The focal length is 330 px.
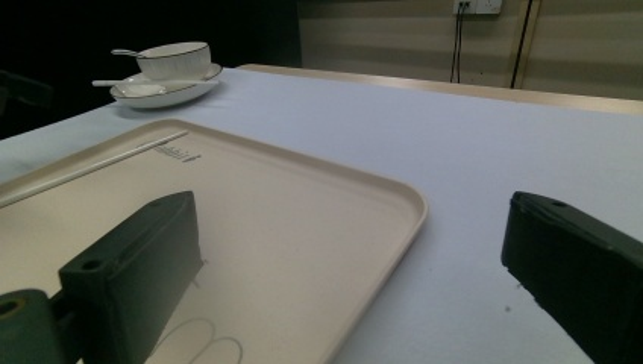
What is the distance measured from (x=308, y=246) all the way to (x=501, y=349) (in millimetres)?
123

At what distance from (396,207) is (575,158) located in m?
0.167

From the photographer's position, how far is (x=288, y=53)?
145.5cm

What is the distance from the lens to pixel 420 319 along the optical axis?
0.574ft

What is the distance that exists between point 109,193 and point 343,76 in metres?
0.427

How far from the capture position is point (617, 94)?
3.927 feet

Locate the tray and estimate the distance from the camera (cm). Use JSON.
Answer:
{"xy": [304, 220], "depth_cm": 25.0}

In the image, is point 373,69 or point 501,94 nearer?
point 501,94

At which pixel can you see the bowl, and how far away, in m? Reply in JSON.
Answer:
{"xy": [176, 59], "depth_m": 0.490}

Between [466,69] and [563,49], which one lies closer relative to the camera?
[563,49]

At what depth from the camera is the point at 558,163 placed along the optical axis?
27.7 centimetres

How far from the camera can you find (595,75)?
121.2 centimetres

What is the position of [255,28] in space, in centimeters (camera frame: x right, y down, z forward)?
(-24.9, -58.6, 125.4)

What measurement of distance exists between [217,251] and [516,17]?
4.927 feet

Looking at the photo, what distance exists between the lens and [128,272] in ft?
0.202

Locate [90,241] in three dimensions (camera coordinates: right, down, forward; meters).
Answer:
(-0.180, 0.047, 0.256)

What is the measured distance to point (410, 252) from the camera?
0.214 m

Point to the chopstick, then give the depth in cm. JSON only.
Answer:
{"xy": [97, 167], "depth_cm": 35.8}

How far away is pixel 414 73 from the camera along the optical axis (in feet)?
5.349

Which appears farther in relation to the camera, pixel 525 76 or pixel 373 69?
pixel 373 69
